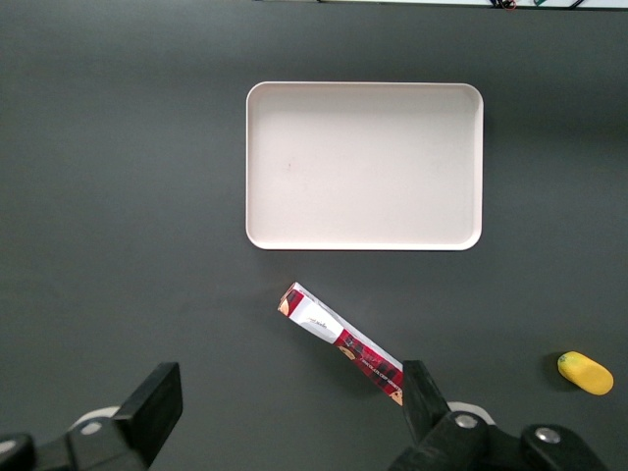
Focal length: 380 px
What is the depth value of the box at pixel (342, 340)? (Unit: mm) It's about 544 mm away.
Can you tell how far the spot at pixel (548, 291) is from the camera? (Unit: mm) Roughly 625 mm from the viewpoint.
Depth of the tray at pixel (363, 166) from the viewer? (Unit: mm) Somewhere near 625 mm.
